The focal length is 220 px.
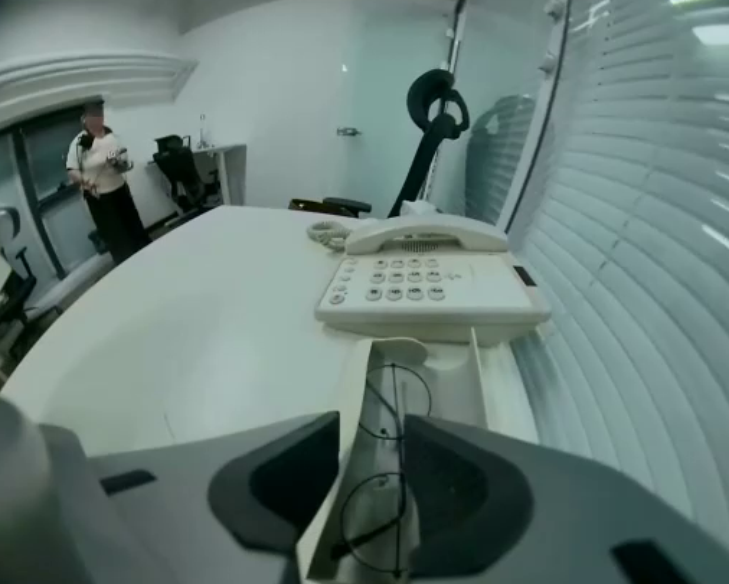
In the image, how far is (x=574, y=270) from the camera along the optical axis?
175 millimetres

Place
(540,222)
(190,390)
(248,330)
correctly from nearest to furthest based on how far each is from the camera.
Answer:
(190,390)
(248,330)
(540,222)

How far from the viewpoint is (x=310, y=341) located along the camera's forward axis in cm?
19.7

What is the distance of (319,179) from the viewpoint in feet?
7.267

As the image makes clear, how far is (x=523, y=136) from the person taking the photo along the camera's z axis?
11.11 inches

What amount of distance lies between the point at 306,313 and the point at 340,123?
233.1 cm

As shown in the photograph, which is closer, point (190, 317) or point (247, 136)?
point (190, 317)

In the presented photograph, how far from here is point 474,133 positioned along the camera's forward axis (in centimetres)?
58.1

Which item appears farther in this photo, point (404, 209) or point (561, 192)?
point (404, 209)

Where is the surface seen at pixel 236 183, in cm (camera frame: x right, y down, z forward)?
(-158.5, -135.1, 241.1)

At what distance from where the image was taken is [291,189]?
234.6 cm

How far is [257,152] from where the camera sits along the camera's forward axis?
2.159 meters

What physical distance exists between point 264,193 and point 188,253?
8.436 feet

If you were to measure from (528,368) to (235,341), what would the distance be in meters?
0.336

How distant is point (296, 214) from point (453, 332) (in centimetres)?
42.4

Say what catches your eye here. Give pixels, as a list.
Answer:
- glasses case (457, 394)

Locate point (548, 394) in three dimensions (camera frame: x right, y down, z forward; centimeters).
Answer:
(20.2, 11.0, 17.7)

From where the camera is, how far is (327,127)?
74.90 inches
